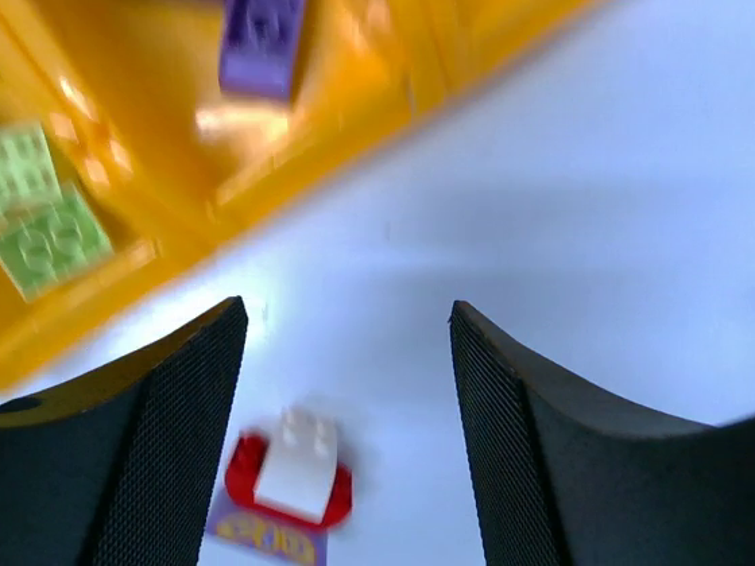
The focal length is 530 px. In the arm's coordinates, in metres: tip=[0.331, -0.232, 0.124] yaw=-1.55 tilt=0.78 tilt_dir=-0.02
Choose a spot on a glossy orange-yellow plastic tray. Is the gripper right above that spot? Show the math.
Glossy orange-yellow plastic tray: at (424, 3)
Spot straight below the gripper: (346, 258)
Offset right in the image ≈ 0.026 m
Offset up in the image ≈ 0.097 m
Image right, in the arm's axes = (cos(yaw), sin(yaw)) = (cos(-1.55), sin(-1.55)) = (0.021, -1.000)
Image up, in the arm's axes = (-sin(yaw), cos(yaw)) = (1.000, 0.021)
Move = offset right × image right + offset up × image up = 0.026 × (0.021, -1.000) + 0.097 × (1.000, 0.021) = (0.098, -0.024) m
Goal = tip + move = (0.331, -0.232) + (0.098, -0.024) = (0.429, -0.256) m
Length of the move = √(0.098² + (-0.024)²) = 0.101 m
Lined up (within 0.02 m)? 0.101 ≥ 0.02, so no
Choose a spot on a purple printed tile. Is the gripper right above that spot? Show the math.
Purple printed tile: at (235, 524)
Spot straight below the gripper: (346, 258)
Offset right in the image ≈ -0.052 m
Offset up in the image ≈ -0.124 m
Image right, in the arm's axes = (cos(yaw), sin(yaw)) = (cos(-1.55), sin(-1.55)) = (0.021, -1.000)
Image up, in the arm's axes = (-sin(yaw), cos(yaw)) = (1.000, 0.021)
Move = offset right × image right + offset up × image up = -0.052 × (0.021, -1.000) + (-0.124) × (1.000, 0.021) = (-0.125, 0.049) m
Goal = tip + move = (0.331, -0.232) + (-0.125, 0.049) = (0.206, -0.183) m
Length of the move = √((-0.125)² + 0.049²) = 0.134 m
Lined up (within 0.02 m)? 0.134 ≥ 0.02, so no
